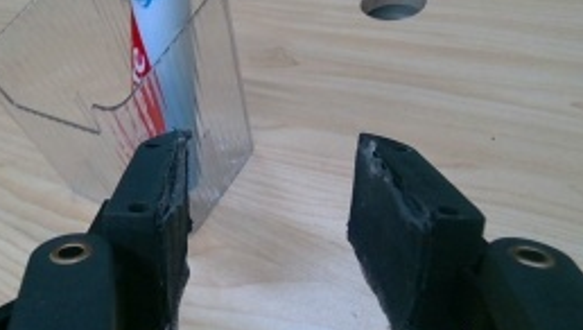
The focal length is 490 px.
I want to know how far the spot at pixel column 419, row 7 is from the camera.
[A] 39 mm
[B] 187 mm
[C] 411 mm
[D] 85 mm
[C] 411 mm
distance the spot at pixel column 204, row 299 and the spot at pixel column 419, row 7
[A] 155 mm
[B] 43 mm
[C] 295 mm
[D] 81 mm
[C] 295 mm
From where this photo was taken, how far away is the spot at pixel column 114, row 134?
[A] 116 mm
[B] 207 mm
[B] 207 mm
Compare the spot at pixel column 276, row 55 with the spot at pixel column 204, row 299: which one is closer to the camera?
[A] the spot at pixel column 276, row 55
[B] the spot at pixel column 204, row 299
[B] the spot at pixel column 204, row 299
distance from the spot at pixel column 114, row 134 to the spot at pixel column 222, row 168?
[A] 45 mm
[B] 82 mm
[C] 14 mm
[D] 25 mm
[B] 82 mm
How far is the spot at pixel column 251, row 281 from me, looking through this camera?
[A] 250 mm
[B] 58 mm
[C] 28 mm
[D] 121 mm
[A] 250 mm
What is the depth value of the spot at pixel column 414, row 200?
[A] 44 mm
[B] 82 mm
[B] 82 mm
